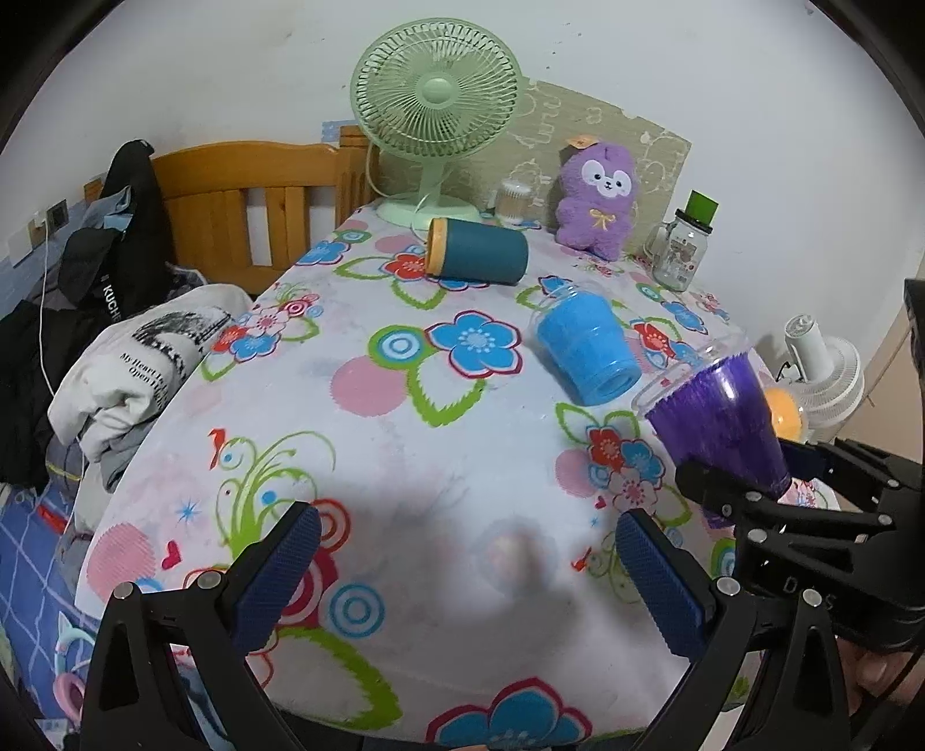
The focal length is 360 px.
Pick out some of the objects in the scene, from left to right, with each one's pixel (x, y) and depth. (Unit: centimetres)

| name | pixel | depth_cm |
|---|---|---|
| wooden chair | [203, 188] | 50.7 |
| dark teal cylinder | [457, 249] | 34.2 |
| cotton swab container | [513, 197] | 54.3 |
| blue plastic cup | [580, 329] | 25.3 |
| purple plush toy | [598, 182] | 47.3 |
| glass jar | [676, 249] | 48.3 |

